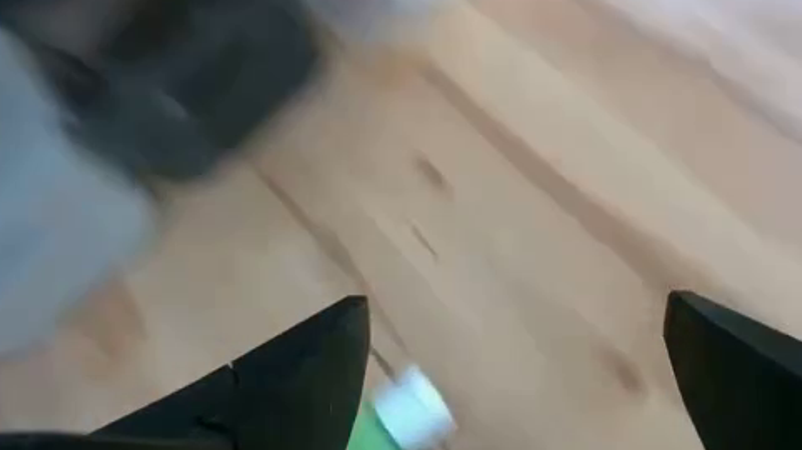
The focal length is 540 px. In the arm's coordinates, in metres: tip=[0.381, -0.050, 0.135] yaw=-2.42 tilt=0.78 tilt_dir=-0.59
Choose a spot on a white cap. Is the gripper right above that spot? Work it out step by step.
White cap: pixel (412, 412)
Going straight down, the gripper lands at: (583, 393)
Error right in the image ≈ -0.065 m
Error up in the image ≈ -0.011 m
Image right, in the arm's axes = (cos(yaw), sin(yaw)) = (cos(-2.42), sin(-2.42)) = (-0.751, -0.661)
Image up, in the arm's axes = (-sin(yaw), cos(yaw)) = (0.661, -0.751)
Move = error right × image right + error up × image up = -0.065 × (-0.751, -0.661) + (-0.011) × (0.661, -0.751) = (0.042, 0.051) m
New position = tip + move = (0.381, -0.050) + (0.042, 0.051) = (0.423, 0.001) m
Distance to move = √(0.042² + 0.051²) = 0.066 m
Lined up (within 0.02 m)? 0.066 ≥ 0.02, so no
